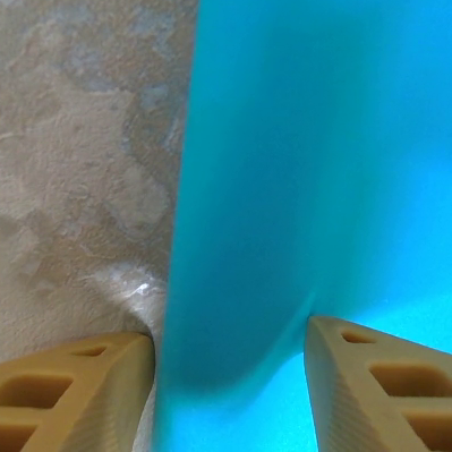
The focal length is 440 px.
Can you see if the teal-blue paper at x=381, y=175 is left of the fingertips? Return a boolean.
false

